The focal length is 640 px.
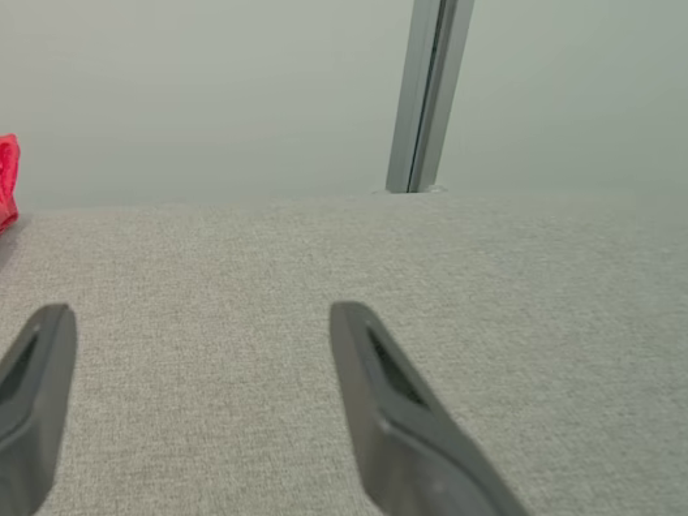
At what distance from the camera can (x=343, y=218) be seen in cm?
42.1

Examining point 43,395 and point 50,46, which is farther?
point 50,46

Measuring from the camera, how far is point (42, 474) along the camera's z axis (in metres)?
0.077

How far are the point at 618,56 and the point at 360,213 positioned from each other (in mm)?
488

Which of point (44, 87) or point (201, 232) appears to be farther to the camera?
point (44, 87)

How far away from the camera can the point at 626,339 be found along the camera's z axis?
0.326m

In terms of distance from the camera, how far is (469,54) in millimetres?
733

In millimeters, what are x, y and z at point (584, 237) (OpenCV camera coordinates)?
(143, -13, 425)

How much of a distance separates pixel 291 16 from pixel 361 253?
0.369 m

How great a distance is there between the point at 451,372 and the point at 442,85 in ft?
1.684

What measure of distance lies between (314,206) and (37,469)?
14.45 inches

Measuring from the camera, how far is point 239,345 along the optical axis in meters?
0.288

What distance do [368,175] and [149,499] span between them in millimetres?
588

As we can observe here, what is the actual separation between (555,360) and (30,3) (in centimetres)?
54.9

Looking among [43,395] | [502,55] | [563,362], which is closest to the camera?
[43,395]

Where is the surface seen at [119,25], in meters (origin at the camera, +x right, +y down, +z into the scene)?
(-0.219, -0.230, 0.602)

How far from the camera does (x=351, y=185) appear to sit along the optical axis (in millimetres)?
769

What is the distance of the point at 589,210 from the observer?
0.463 m

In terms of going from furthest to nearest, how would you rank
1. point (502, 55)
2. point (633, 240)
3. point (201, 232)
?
point (502, 55)
point (633, 240)
point (201, 232)

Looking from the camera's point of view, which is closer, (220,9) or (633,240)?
(633,240)

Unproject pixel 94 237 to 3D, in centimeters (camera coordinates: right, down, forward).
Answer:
(-14.9, -1.1, 37.2)

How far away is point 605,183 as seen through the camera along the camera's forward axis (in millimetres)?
853

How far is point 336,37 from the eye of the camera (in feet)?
2.205
